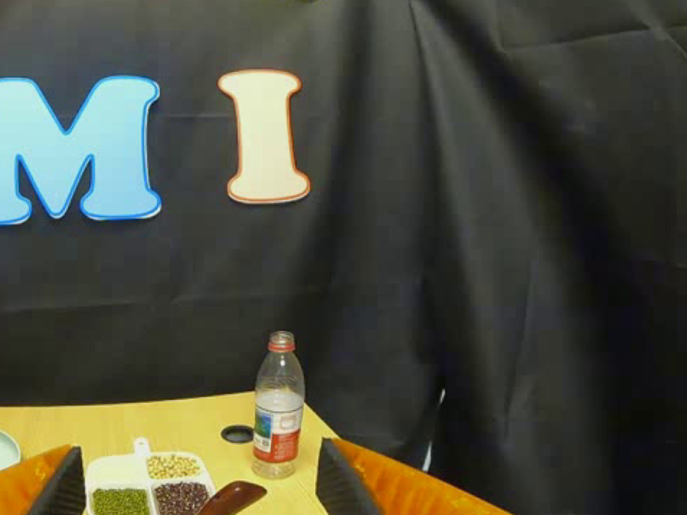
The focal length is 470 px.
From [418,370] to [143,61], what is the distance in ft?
2.84

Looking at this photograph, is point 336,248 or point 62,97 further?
point 336,248

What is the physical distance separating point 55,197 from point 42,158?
0.282 ft

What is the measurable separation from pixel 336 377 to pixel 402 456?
0.25m

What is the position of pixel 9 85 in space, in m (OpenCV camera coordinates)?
(-0.575, -0.367, 0.621)

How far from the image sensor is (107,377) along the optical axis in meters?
0.75

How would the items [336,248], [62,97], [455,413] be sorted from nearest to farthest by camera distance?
[62,97] < [455,413] < [336,248]

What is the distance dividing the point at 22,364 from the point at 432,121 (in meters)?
0.96

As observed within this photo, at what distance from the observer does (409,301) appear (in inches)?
35.99

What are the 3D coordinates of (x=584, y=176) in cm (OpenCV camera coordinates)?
(40.7, -14.2, 67.7)

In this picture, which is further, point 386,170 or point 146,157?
point 386,170

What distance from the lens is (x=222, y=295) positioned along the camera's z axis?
84.9 cm

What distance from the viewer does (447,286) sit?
85.6cm

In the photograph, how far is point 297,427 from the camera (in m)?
0.54

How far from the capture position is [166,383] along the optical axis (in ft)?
2.65

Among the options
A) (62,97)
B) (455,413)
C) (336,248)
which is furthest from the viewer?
(336,248)

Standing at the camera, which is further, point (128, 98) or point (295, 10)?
point (295, 10)

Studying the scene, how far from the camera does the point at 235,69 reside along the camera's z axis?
84.3cm

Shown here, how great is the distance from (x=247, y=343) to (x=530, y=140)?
2.258 ft

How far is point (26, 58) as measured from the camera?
0.63 meters

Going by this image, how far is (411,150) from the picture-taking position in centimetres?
92.3

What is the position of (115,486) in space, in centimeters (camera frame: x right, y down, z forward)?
(-24.6, 31.7, 43.9)

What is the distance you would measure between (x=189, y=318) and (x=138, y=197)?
273 millimetres
